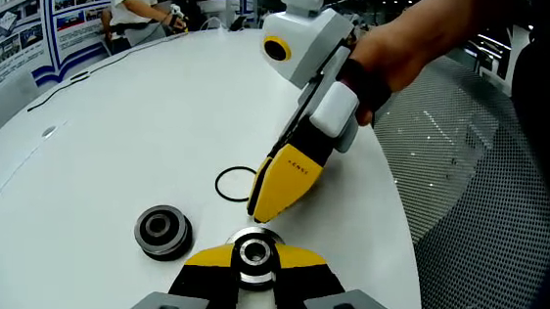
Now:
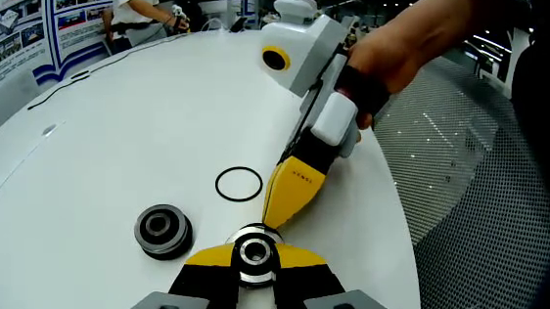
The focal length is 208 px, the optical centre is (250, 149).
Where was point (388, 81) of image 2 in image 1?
[390, 78]
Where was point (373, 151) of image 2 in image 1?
[373, 148]
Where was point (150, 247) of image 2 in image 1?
[150, 248]
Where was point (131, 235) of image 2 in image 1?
[131, 236]
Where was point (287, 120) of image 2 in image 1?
[286, 119]
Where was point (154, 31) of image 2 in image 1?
[151, 31]
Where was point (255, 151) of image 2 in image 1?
[255, 150]
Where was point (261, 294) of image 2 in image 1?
[261, 295]
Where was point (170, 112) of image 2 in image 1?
[170, 113]
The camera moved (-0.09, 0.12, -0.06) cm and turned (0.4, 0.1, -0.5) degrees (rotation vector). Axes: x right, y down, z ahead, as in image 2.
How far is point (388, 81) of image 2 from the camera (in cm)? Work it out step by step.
Match in image 1: (390, 78)
Lens distortion: too large to triangulate
Estimated depth ≈ 16.4 cm
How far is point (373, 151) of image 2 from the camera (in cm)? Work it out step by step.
Match in image 1: (373, 148)
Lens distortion: too large to triangulate
Estimated depth ≈ 23.2 cm
